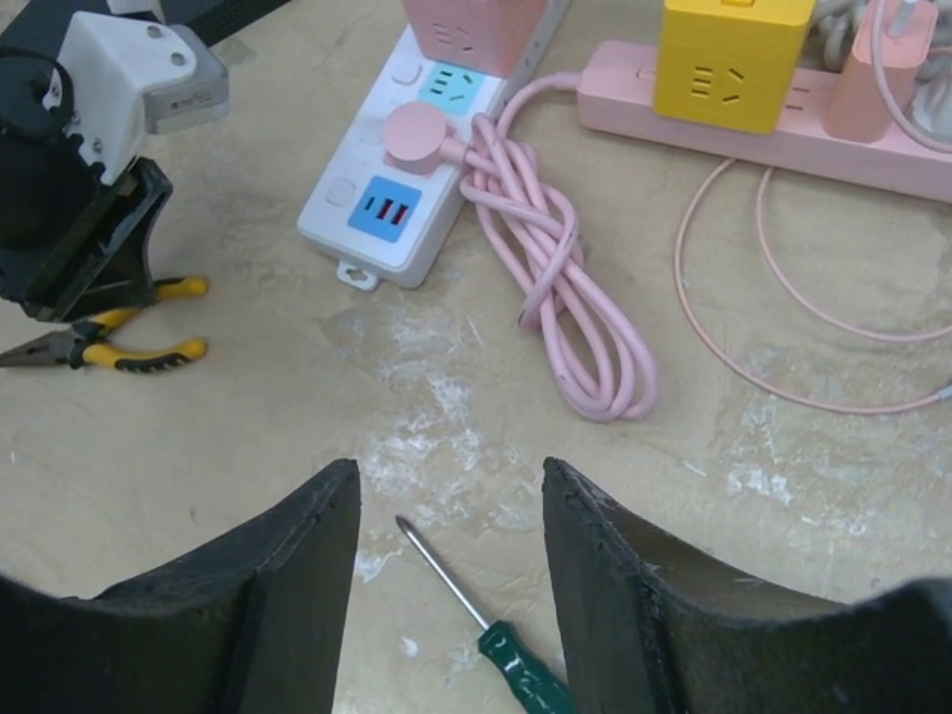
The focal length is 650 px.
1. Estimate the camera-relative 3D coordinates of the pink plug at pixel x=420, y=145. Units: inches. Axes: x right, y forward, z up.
(-0.8, 13.7, 4.7)
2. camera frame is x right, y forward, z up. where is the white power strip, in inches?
(-1.7, 14.3, 3.4)
